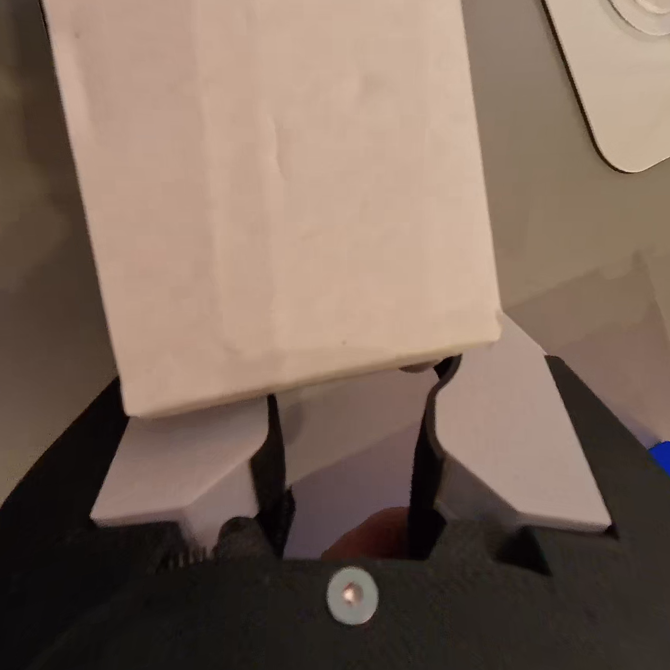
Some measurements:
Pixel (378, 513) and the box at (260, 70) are 0.213 m apart.
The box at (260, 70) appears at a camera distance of 0.053 m.
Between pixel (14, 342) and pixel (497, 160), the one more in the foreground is pixel (14, 342).
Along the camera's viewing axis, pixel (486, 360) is 0.090 m out.
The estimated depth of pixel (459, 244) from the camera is 0.060 m.
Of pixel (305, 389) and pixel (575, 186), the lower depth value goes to pixel (305, 389).
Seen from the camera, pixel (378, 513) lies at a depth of 0.224 m.
